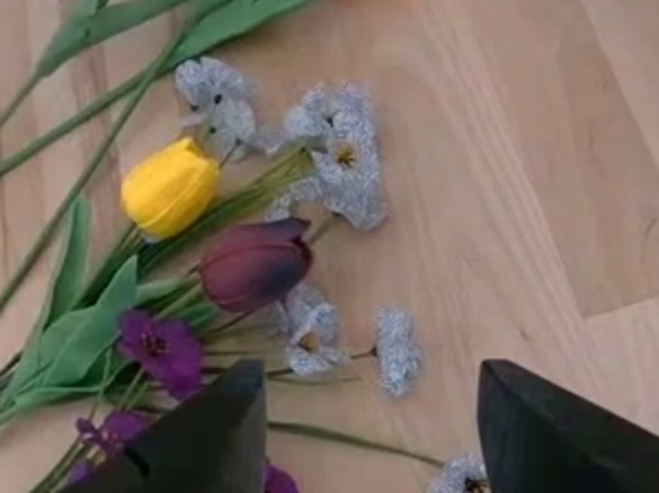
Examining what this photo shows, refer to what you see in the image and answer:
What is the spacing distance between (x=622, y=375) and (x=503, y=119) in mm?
119

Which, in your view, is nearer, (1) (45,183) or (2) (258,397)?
(2) (258,397)

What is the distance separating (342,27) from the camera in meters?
0.355

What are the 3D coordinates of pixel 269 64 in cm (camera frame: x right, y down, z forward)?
(-3.1, -9.1, 36.0)

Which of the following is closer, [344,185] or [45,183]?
[344,185]

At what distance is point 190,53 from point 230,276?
0.146 metres

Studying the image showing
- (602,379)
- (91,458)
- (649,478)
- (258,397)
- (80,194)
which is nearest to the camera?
(649,478)

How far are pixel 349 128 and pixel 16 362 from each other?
199mm

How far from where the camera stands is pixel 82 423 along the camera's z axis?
302 mm

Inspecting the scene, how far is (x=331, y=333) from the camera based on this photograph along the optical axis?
0.300 m

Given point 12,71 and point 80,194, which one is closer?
point 80,194

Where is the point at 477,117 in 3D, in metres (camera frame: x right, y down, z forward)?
(0.065, -0.057, 0.321)

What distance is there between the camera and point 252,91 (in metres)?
0.350

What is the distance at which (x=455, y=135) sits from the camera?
1.055 ft

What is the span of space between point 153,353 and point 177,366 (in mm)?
11

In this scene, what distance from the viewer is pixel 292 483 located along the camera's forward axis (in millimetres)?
291

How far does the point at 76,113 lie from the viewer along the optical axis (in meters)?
0.383

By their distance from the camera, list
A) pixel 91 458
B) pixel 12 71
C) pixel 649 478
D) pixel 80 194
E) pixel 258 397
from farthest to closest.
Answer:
pixel 12 71, pixel 80 194, pixel 91 458, pixel 258 397, pixel 649 478

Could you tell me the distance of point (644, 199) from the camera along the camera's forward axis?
29.1 cm

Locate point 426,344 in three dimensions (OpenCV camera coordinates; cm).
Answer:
(4.0, 4.1, 29.7)

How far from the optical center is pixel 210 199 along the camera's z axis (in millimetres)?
317

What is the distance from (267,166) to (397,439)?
0.138 m

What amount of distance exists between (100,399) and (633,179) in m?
0.249
